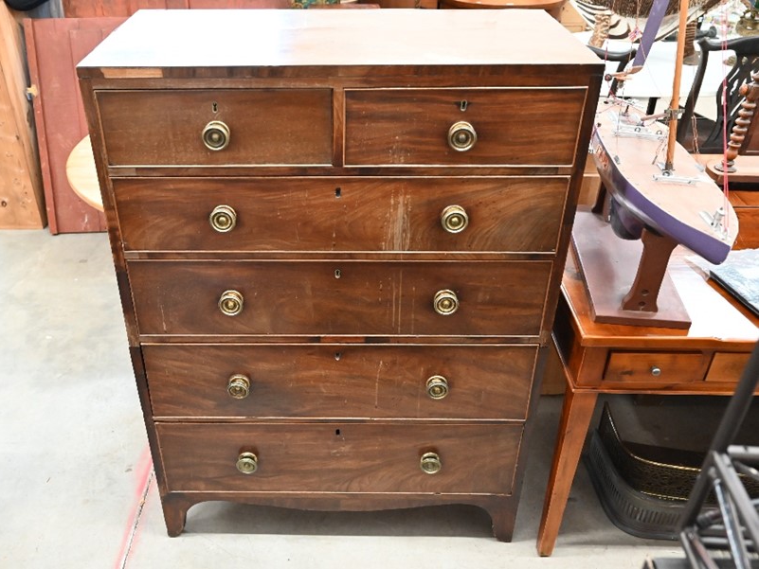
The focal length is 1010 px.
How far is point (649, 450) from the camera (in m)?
2.76
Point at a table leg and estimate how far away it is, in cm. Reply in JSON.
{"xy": [564, 463], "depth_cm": 254.2}
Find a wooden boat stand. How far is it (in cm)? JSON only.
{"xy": [622, 275], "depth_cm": 245.4}
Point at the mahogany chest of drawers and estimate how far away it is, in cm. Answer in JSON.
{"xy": [339, 244], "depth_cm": 222.0}
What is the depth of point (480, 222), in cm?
218.6
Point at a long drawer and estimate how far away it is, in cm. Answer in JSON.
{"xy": [340, 215], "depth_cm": 218.2}
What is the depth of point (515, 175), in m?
2.12
